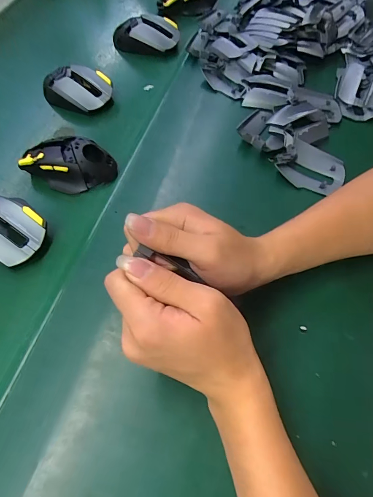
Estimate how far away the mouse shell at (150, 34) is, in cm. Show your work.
Opposite edges: (113, 35), (180, 35)
Physical size ≈ 11.3 cm
Size in pixels = 180 − 113 = 67 px
Focal length ≈ 330 px
Distance from the camera = focal length × physical size ÷ size in pixels = 330 × 11.3 ÷ 67 = 55.7 cm
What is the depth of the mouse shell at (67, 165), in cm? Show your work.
Opposite edges: (18, 165), (117, 165)
Physical size ≈ 12.2 cm
Size in pixels = 117 − 18 = 99 px
Distance from the camera = focal length × physical size ÷ size in pixels = 330 × 12.2 ÷ 99 = 40.7 cm
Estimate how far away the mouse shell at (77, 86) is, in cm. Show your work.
Opposite edges: (43, 80), (112, 97)
Physical size ≈ 10.3 cm
Size in pixels = √((112 − 43)² + (97 − 80)²) = 71 px
Distance from the camera = focal length × physical size ÷ size in pixels = 330 × 10.3 ÷ 71 = 47.9 cm
